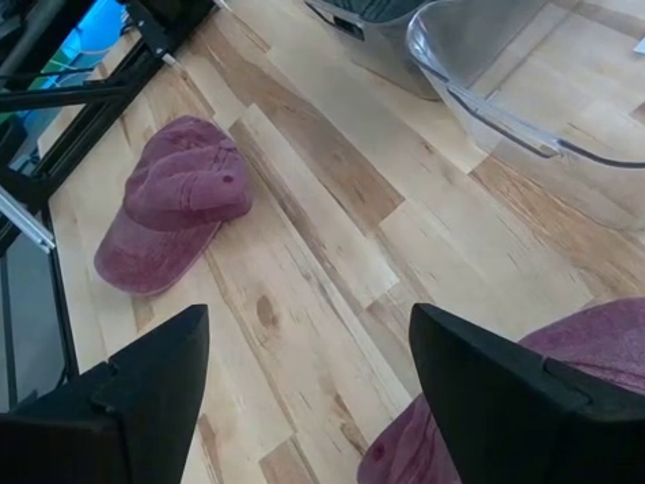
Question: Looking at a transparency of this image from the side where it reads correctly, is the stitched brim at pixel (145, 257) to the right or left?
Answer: left

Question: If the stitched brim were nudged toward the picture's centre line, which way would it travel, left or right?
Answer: right

